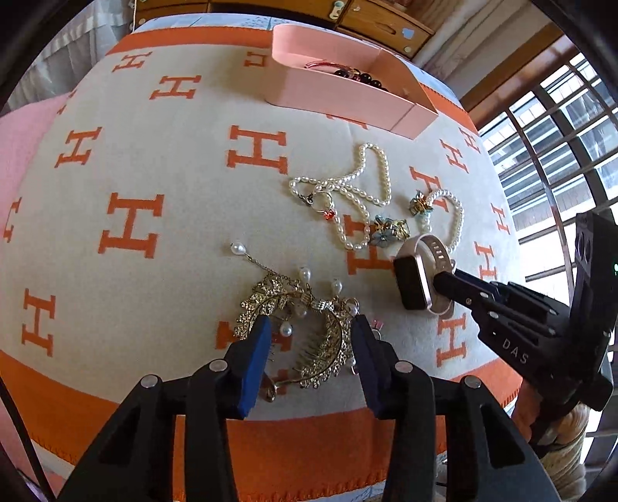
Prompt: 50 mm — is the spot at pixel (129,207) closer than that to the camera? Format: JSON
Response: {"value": false}

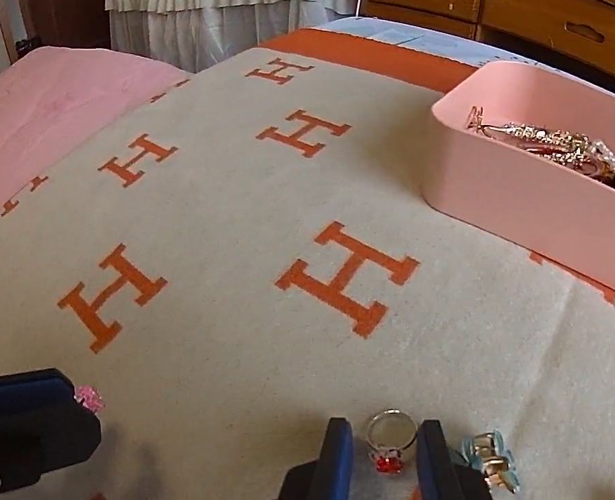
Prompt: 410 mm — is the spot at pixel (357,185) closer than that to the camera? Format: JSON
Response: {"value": true}

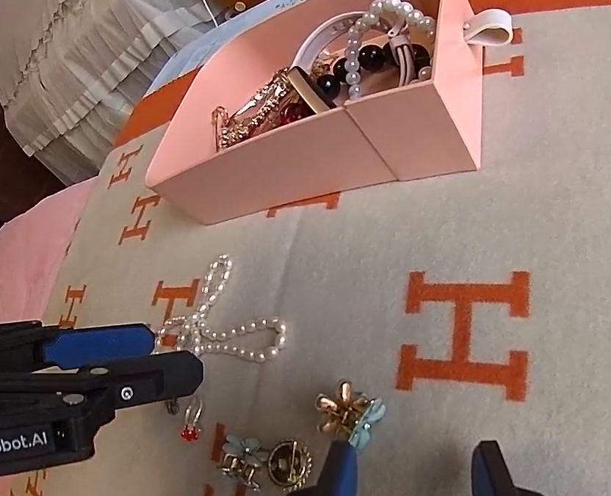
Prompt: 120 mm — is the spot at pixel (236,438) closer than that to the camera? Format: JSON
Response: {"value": false}

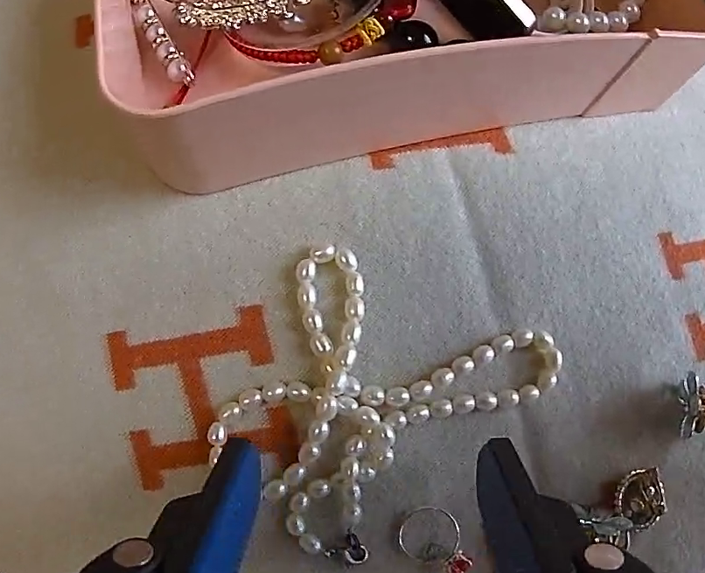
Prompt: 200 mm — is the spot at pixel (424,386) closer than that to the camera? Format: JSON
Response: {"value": true}

